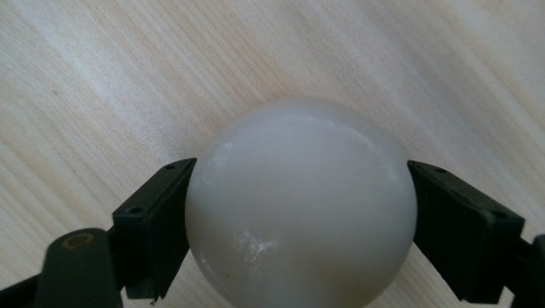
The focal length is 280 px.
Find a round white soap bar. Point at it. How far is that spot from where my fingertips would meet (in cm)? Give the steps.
Where the fingertips would meet: at (294, 170), depth ≈ 11.2 cm
Round white soap bar: at (301, 204), depth ≈ 7.2 cm
Ahead = object depth - fingertip depth = 7.2 - 11.2 = -4.0 cm
Right of the fingertips ≈ -0.1 cm
Down from the fingertips ≈ 0.7 cm
Distance = √(ahead² + right² + down²) = √((-4.0)² + (-0.1)² + 0.7²) = 4.1 cm
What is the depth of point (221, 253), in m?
0.07
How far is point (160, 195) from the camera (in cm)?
7.1
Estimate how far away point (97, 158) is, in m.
0.11
